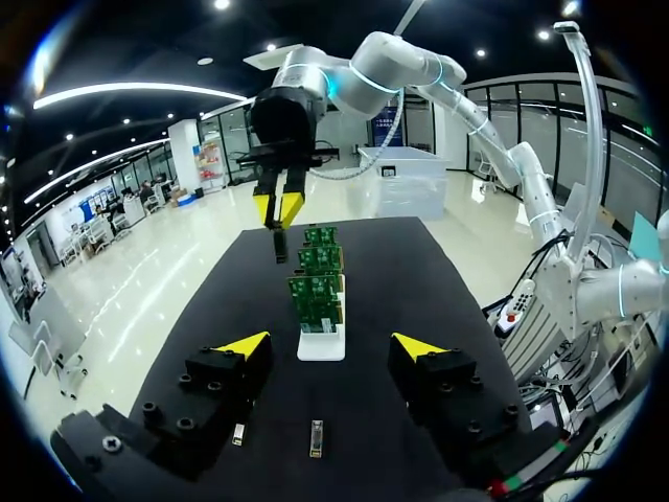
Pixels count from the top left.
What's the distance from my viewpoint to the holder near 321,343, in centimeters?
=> 35.9 cm
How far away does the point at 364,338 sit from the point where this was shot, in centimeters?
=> 36.9 cm
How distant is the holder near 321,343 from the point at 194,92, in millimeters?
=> 5557 mm
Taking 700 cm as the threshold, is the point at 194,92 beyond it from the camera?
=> Nope
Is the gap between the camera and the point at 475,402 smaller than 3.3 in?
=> Yep
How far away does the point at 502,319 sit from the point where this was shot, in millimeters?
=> 584 mm
